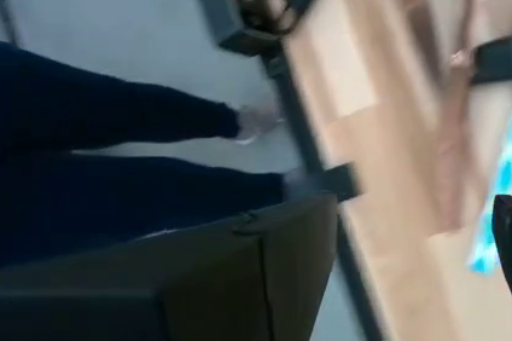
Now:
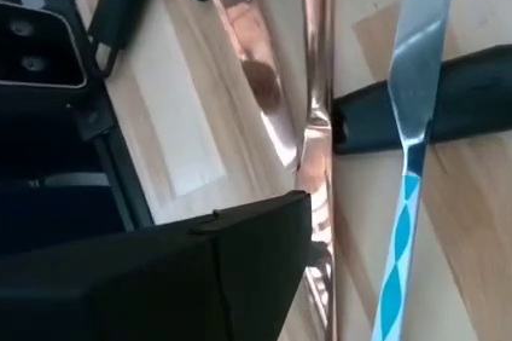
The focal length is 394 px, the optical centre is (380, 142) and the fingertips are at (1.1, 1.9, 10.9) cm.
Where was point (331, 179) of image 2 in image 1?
[464, 101]
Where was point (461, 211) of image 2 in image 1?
out of view
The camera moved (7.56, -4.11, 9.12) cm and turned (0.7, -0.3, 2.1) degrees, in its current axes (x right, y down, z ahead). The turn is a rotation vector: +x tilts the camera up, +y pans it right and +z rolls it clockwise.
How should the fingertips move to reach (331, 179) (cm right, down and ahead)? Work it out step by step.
Same point in image 1: (464, 101)
Lens distortion: small
Without the rotation = (464, 101) rotated by (-0.7, 0.3, -2.1) degrees = (465, 103)
Shift in x = 465 - 331 = 134 px
Pixels from centre = 465 - 380 = 85 px
Depth = (focal length * move right - pixels from centre * move ahead) / shift = (394 * 7.56 - 85 * 9.12) / 134 = (2978.64 - 775.2) / 134 = 2203.44 / 134 = 16.4 cm
Right of the camera = (x - centre x) * depth / focal length = (331 - 380) * 16.4 / 394 = -2.0 cm
Down from the camera = (y - centre y) * depth / focal length = (179 - 142) * 16.4 / 394 = 1.5 cm
From the fingertips = (right, down, depth) - fingertips = (-2.0, 1.5, 16.4) - (1.1, 1.9, 10.9) = (-3.1, -0.4, 5.5) cm
Between the fingers? no
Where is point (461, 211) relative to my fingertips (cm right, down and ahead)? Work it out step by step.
Same point in image 1: out of view, so can't triangulate
Estimated depth: about 16.2 cm
Right of the camera = (x - centre x) * depth / focal length = (461 - 380) * 16.2 / 394 = 3.3 cm
Down from the camera = (y - centre y) * depth / focal length = (211 - 142) * 16.2 / 394 = 2.8 cm
From the fingertips = (right, down, depth) - fingertips = (3.3, 2.8, 16.2) - (1.1, 1.9, 10.9) = (2.2, 0.9, 5.3) cm
Between the fingers? no
